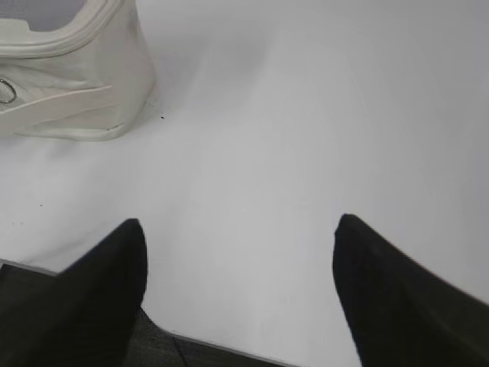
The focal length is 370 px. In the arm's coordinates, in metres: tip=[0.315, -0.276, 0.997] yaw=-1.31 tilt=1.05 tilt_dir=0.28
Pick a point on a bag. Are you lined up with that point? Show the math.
Bag: pixel (77, 80)
Where the gripper would land, going straight down: (246, 363)
Gap right in the picture: about -0.146 m
Gap up in the picture: about 0.213 m
Picture right, in the arm's axes = (cos(yaw), sin(yaw)) = (cos(-1.31), sin(-1.31)) = (0.258, -0.966)
Picture up, in the arm's axes = (-sin(yaw), cos(yaw)) = (0.966, 0.258)
Move = gap right * picture right + gap up * picture up = -0.146 * (0.258, -0.966) + 0.213 * (0.966, 0.258) = (0.168, 0.196) m
Target = tip + move = (0.315, -0.276) + (0.168, 0.196) = (0.483, -0.080) m
Distance to move = sqrt(0.168^2 + 0.196^2) = 0.258 m
Lined up (within 0.02 m)? 0.258 >= 0.02, so no
